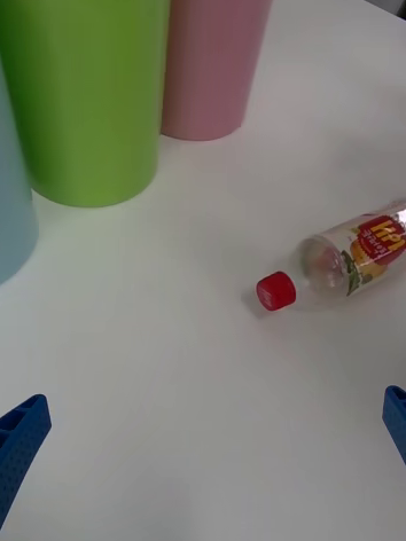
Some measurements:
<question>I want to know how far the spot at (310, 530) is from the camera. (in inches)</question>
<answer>Approx. 12.7 in</answer>
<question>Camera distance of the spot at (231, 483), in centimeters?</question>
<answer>Approx. 32.6 cm</answer>
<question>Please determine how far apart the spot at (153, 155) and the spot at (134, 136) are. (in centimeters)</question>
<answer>Approx. 5.4 cm</answer>
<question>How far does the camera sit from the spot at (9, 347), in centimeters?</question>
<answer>Approx. 34.5 cm</answer>
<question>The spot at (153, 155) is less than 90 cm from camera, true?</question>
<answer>Yes</answer>
